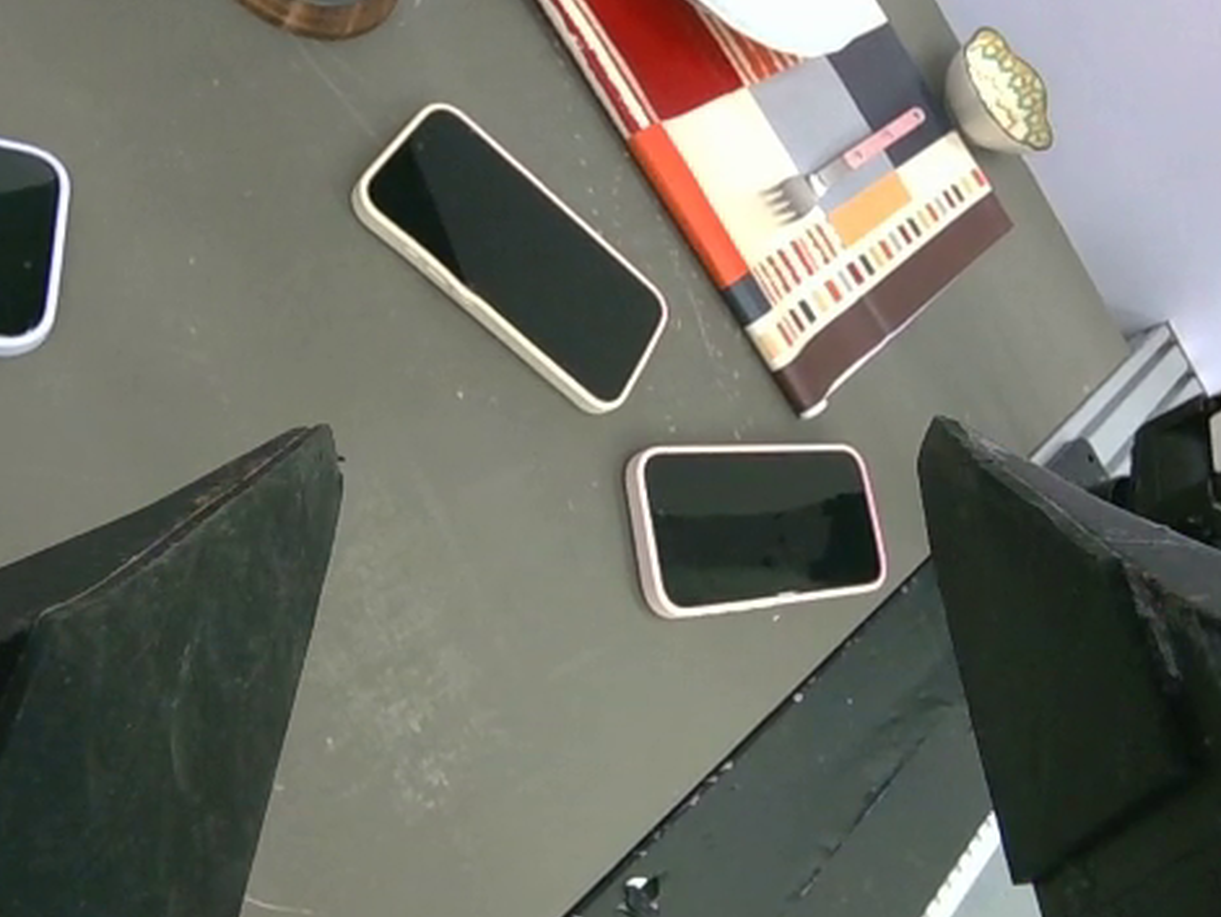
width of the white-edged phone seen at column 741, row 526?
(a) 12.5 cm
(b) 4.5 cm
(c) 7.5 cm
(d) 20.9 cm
c
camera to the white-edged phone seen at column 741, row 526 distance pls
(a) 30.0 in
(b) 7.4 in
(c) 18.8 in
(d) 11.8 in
c
